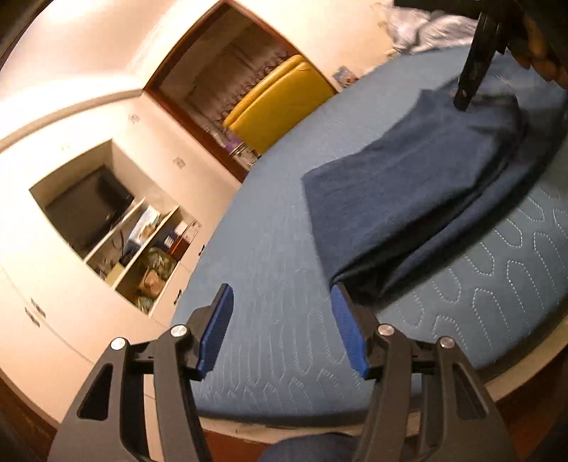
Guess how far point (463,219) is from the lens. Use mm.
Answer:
about 127 mm
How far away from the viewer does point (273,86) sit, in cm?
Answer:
about 125.4 cm
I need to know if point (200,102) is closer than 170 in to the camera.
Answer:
yes
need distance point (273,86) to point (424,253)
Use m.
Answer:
about 1.523 m
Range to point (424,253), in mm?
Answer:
about 142 mm
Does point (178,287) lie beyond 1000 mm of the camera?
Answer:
yes
